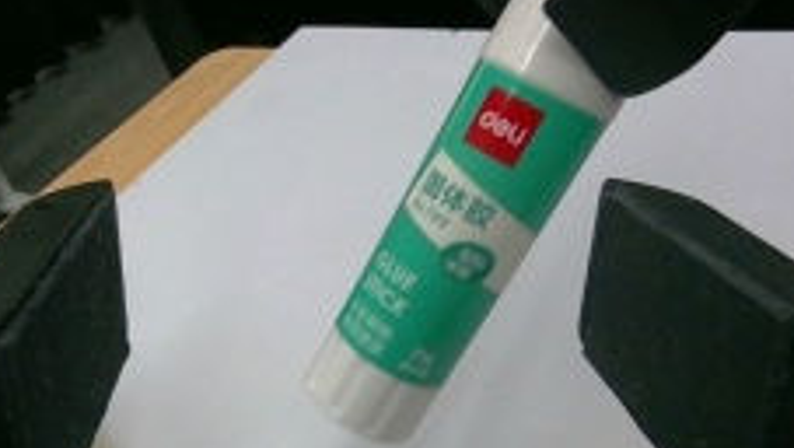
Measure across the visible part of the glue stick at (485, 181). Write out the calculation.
True span ≈ 2.3 cm
Endpoints: (428, 152), (550, 214)
Span in the image = √((550 - 428)² + (214 - 152)²) = 137 px
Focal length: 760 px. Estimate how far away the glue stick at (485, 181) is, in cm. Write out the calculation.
Distance = focal length · true span / span in the image = 760 · 2.3 / 137 = 12.8 cm
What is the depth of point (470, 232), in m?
0.131
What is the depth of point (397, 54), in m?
0.506
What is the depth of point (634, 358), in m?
0.098
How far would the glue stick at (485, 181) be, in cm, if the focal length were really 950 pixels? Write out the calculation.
Distance = focal length · true span / span in the image = 950 · 2.3 / 137 = 15.9 cm
